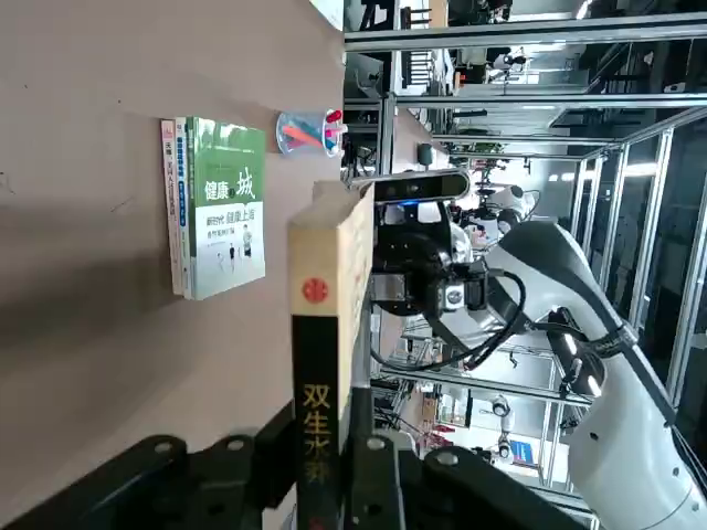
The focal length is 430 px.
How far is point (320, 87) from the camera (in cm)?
100.3
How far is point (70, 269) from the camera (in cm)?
43.3
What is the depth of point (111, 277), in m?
0.484
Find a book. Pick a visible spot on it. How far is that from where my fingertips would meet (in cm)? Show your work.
Where the fingertips would meet: at (332, 410), depth ≈ 15.6 cm
Book: at (224, 157), depth ≈ 59.7 cm
Forward = object depth - fingertip depth = 59.7 - 15.6 = 44.1 cm
Right of the fingertips ≈ -17.4 cm
Down from the fingertips ≈ -21.0 cm
Total distance = sqrt(forward^2 + right^2 + down^2) = sqrt(44.1^2 + (-17.4)^2 + (-21.0)^2) = 51.9 cm
